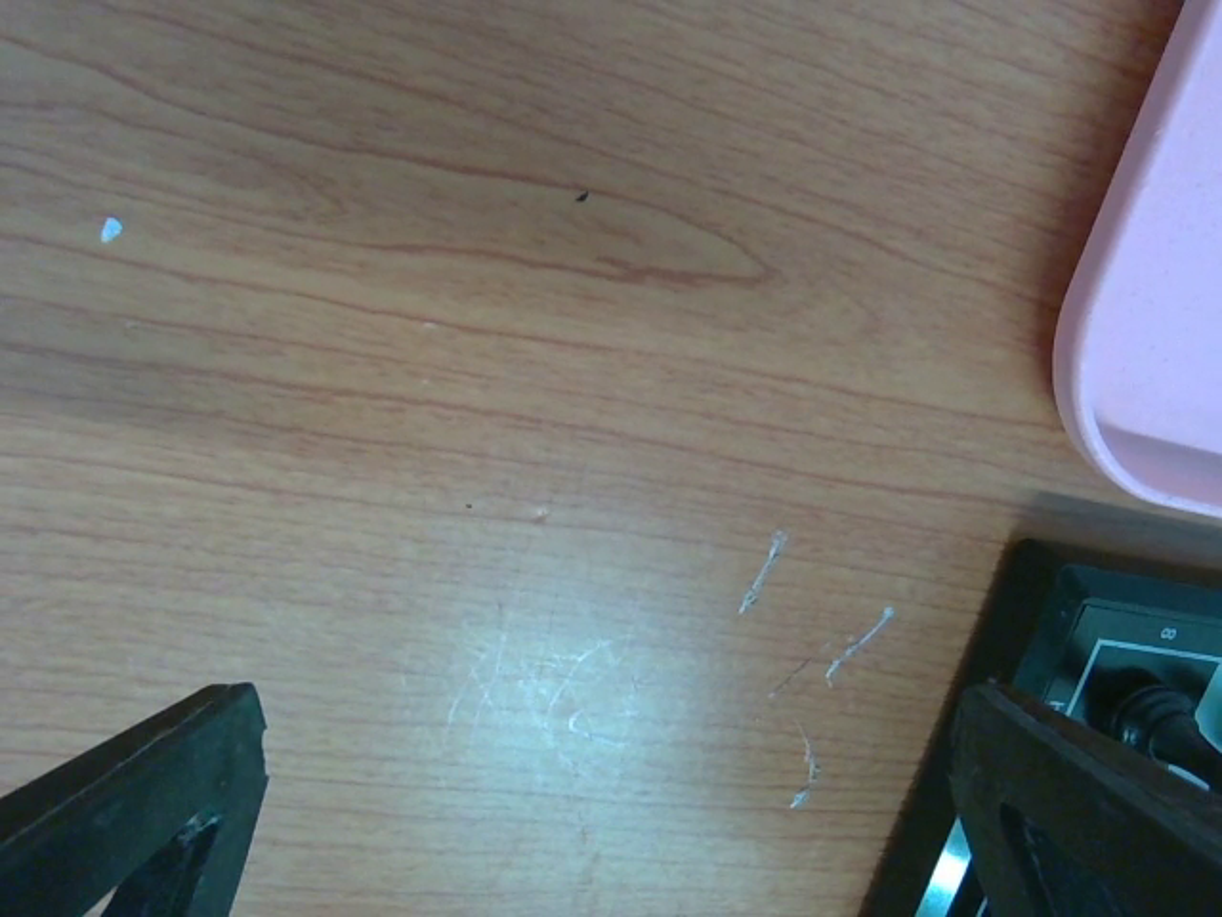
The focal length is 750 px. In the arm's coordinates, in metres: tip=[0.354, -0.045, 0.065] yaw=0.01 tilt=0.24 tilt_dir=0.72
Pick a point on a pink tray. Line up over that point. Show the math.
Pink tray: at (1138, 333)
Going straight down, the gripper lands at: (559, 568)
Offset right in the image ≈ 0.117 m
Offset up in the image ≈ 0.044 m
Image right, in the arm's axes = (cos(yaw), sin(yaw)) = (cos(0.01), sin(0.01)) = (1.000, 0.010)
Image up, in the arm's axes = (-sin(yaw), cos(yaw)) = (-0.010, 1.000)
Move = offset right × image right + offset up × image up = 0.117 × (1.000, 0.010) + 0.044 × (-0.010, 1.000) = (0.117, 0.045) m
Goal = tip + move = (0.354, -0.045) + (0.117, 0.045) = (0.471, 0.000) m
Distance to move = √(0.117² + 0.045²) = 0.125 m
Lined up to begin with (within 0.02 m)? 0.125 ≥ 0.02, so no
